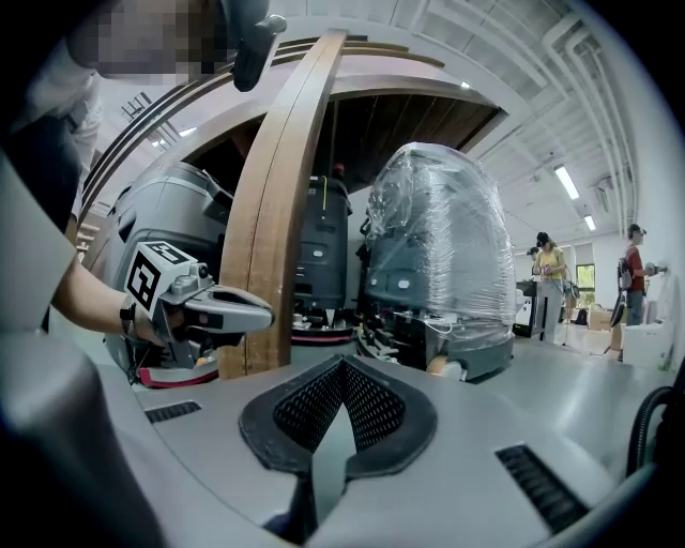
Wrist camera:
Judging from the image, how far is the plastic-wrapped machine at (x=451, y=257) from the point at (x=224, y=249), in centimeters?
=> Approximately 66.3 centimeters.
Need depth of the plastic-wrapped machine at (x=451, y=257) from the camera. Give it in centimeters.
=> Looks like 49.5 centimeters.
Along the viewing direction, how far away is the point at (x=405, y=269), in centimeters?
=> The camera is 62.1 centimeters from the point at (x=405, y=269).
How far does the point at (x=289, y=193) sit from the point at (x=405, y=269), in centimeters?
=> 49.3 centimeters
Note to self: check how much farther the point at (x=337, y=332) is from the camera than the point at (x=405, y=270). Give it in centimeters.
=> 29.2 centimeters farther.
